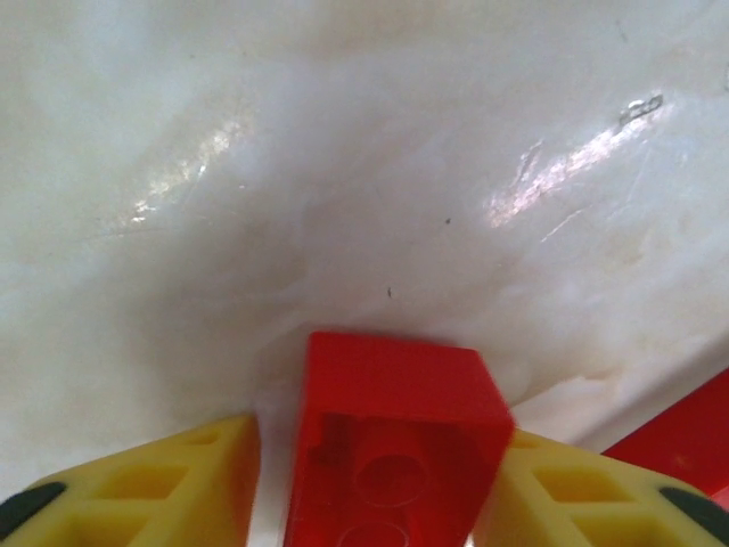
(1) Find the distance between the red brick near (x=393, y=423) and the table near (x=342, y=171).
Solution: 4.0 centimeters
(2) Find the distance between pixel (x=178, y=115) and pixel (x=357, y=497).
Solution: 6.6 centimeters
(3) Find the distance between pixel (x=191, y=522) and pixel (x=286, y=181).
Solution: 5.1 centimeters
